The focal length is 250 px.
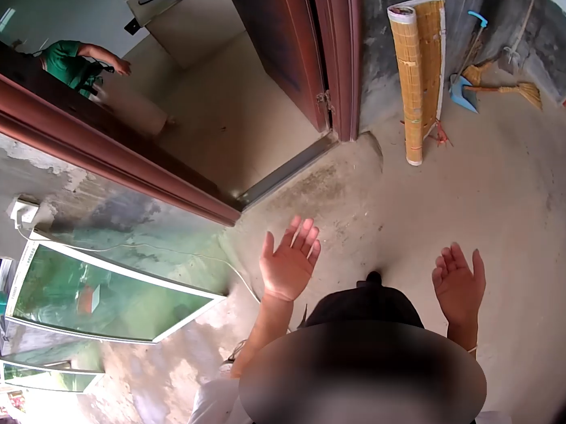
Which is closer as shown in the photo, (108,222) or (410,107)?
(108,222)

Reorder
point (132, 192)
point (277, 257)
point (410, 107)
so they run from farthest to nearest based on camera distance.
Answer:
1. point (410, 107)
2. point (132, 192)
3. point (277, 257)

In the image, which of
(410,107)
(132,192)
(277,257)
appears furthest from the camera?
(410,107)

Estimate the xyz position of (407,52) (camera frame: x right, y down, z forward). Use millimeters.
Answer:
(469, -615, 719)

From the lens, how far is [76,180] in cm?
54.6

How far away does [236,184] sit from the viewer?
1.568 m

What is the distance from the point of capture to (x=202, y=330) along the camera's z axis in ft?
4.920

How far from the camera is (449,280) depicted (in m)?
0.353

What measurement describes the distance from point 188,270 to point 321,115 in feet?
4.296

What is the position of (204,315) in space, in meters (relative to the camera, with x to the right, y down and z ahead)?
(-0.523, 0.681, 1.503)

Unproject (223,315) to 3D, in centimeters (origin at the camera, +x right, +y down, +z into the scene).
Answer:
(-38.1, 65.7, 147.2)

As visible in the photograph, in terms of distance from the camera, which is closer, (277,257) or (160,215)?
(277,257)

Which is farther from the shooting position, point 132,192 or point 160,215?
point 160,215

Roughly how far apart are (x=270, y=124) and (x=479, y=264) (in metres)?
1.507

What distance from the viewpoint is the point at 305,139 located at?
150.6cm

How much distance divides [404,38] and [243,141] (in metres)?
1.221

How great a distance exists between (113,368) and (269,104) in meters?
2.680

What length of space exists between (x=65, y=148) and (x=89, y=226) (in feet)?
1.329

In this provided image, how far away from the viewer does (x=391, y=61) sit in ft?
3.037

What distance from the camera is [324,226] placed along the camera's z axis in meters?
1.502

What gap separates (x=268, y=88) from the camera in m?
1.598

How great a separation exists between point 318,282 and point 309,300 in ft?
0.488

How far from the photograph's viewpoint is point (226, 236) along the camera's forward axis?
152.3cm
